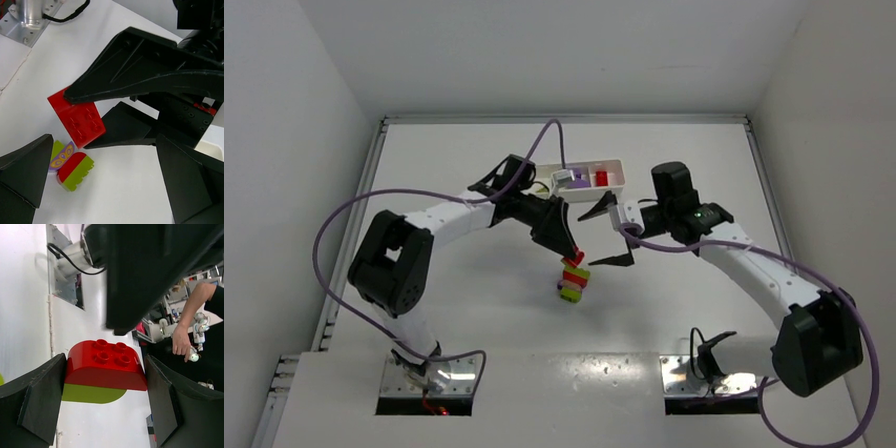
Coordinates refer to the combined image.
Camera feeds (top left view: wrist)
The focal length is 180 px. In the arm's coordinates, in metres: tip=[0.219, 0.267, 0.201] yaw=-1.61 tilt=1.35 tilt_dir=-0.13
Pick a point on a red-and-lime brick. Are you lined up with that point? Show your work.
Red-and-lime brick: pixel (75, 170)
Spot straight below the gripper: (63, 175)
Error right in the picture ≈ 0.020 m
Error up in the picture ≈ 0.010 m
Picture right, in the arm's axes = (cos(yaw), sin(yaw)) = (cos(-1.61), sin(-1.61)) = (-0.039, -0.999)
Picture up, in the arm's axes = (-sin(yaw), cos(yaw)) = (0.999, -0.039)
Move = error right × picture right + error up × picture up = 0.020 × (-0.039, -0.999) + 0.010 × (0.999, -0.039) = (0.009, -0.020) m
Target = tip + move = (0.219, 0.267) + (0.009, -0.020) = (0.228, 0.247) m
Length of the move = √(0.009² + (-0.020)²) = 0.022 m
Lined up (within 0.02 m)? 0.022 ≥ 0.02, so no
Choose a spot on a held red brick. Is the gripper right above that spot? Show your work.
Held red brick: pixel (77, 122)
Spot straight below the gripper: (63, 175)
Error right in the picture ≈ -0.022 m (measured in the arm's xy plane; from this camera angle, the point appears right of the landing spot)
Error up in the picture ≈ 0.014 m
Picture right, in the arm's axes = (cos(yaw), sin(yaw)) = (cos(-1.61), sin(-1.61)) = (-0.039, -0.999)
Picture up, in the arm's axes = (-sin(yaw), cos(yaw)) = (0.999, -0.039)
Move = error right × picture right + error up × picture up = -0.022 × (-0.039, -0.999) + 0.014 × (0.999, -0.039) = (0.015, 0.021) m
Target = tip + move = (0.219, 0.267) + (0.015, 0.021) = (0.234, 0.288) m
Length of the move = √(0.015² + 0.021²) = 0.026 m
Lined up (within 0.02 m)? 0.026 ≥ 0.02, so no
